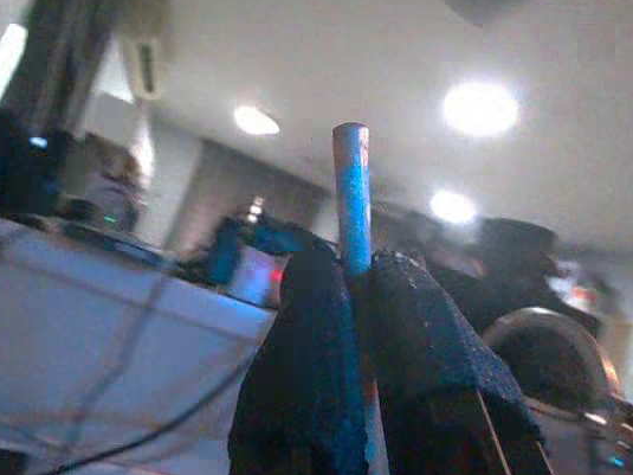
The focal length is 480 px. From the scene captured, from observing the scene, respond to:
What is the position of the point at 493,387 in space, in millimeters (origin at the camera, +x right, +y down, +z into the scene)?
(23, 20, 63)

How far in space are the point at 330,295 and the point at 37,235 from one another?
460 mm

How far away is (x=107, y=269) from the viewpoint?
1.547 ft

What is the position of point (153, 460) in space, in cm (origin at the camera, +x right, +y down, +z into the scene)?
(-16.7, 22.8, 49.1)

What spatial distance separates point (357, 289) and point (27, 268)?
1.518 ft

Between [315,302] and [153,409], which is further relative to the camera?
[153,409]

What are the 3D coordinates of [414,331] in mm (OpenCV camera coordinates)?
(15, 14, 71)

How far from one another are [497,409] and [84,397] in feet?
1.639

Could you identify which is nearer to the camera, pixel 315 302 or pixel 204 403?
pixel 315 302

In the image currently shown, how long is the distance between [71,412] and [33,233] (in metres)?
0.178

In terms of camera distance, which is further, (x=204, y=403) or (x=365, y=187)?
(x=204, y=403)

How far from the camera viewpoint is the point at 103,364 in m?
0.477

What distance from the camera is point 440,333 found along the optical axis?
2.72 inches

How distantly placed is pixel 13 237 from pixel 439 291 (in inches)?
18.86

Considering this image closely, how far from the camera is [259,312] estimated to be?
1.685ft

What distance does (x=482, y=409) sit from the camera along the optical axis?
0.060 meters

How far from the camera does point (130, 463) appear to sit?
1.590 ft

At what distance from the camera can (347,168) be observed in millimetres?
93

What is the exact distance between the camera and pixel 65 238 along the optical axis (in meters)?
0.460

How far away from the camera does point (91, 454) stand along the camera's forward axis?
47.3cm

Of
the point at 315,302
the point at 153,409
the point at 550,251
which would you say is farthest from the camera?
the point at 550,251

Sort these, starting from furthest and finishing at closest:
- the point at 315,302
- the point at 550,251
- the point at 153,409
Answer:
the point at 550,251
the point at 153,409
the point at 315,302
